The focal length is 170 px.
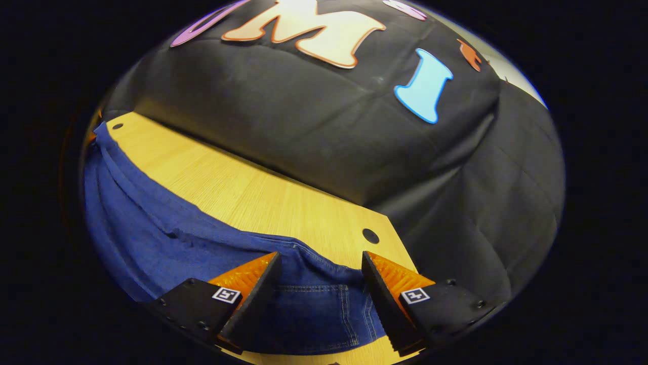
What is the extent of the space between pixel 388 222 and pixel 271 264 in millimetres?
517

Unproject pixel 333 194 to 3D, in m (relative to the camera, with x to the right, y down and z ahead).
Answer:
(0.027, 0.027, 0.478)

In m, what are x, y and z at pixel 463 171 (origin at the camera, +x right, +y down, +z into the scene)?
(0.638, -0.080, 0.536)

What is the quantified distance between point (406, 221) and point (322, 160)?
0.523 meters

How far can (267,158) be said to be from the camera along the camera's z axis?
37.3cm

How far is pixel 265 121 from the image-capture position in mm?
313

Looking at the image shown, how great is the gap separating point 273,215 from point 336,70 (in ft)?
1.181

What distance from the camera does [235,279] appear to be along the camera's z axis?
7.9cm

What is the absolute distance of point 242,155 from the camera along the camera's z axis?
0.365 m

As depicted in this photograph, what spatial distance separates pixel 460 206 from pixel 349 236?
572mm

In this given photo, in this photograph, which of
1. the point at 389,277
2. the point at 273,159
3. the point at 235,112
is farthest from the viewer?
the point at 273,159

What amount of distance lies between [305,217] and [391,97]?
0.373 meters

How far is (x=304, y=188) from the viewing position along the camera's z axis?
42.4 cm

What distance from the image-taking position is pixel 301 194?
0.392m

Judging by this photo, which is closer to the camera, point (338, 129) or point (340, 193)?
point (338, 129)

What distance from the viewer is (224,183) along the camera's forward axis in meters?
0.275

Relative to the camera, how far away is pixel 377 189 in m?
0.497

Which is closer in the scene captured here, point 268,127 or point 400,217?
point 268,127

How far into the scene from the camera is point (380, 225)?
19.12 inches

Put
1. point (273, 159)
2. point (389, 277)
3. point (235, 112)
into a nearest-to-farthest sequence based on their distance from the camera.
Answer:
point (389, 277) < point (235, 112) < point (273, 159)

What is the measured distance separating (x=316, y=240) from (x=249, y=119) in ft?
1.056

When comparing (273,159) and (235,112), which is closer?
(235,112)

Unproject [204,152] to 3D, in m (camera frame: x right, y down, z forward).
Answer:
(-0.294, -0.094, 0.305)
